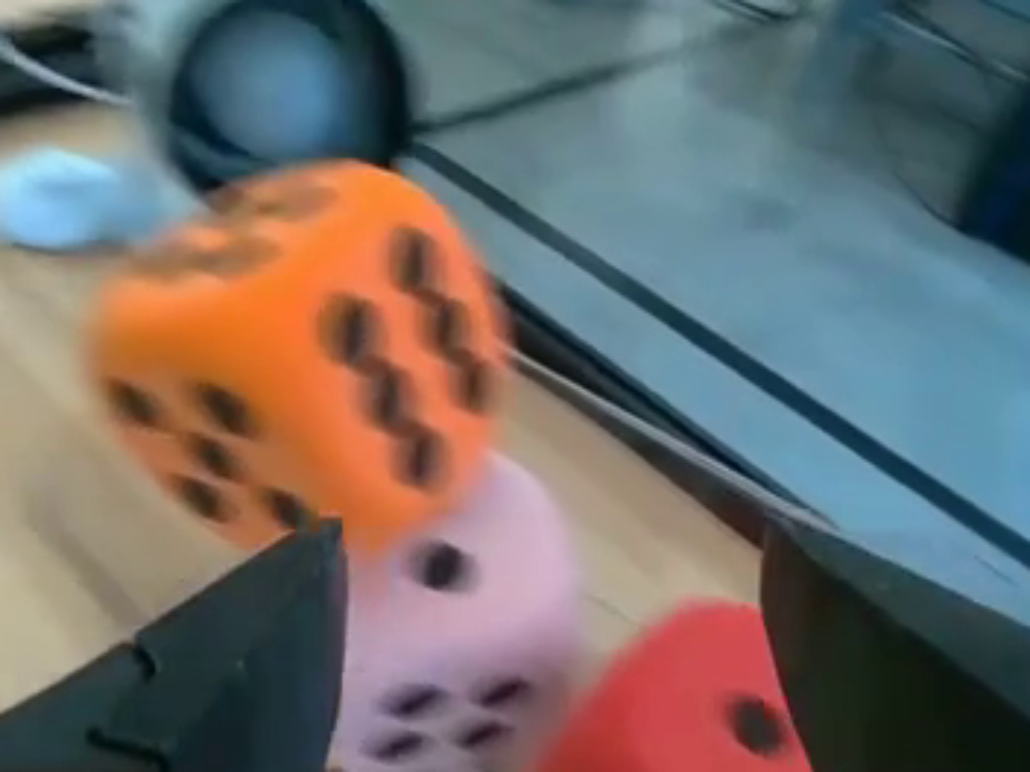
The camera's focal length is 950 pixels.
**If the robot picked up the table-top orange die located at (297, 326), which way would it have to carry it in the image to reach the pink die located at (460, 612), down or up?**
down

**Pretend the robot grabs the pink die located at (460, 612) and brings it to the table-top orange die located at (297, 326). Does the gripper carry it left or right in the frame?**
left

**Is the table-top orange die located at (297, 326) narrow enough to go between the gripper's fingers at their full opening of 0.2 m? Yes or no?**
yes

